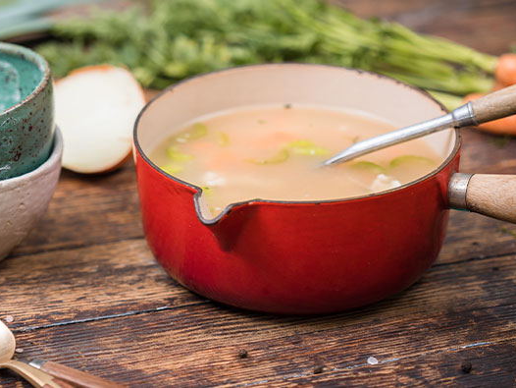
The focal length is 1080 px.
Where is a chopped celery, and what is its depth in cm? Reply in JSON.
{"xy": [306, 148], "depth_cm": 61.1}
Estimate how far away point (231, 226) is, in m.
0.52
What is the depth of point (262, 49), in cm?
83.3
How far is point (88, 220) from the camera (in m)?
0.65
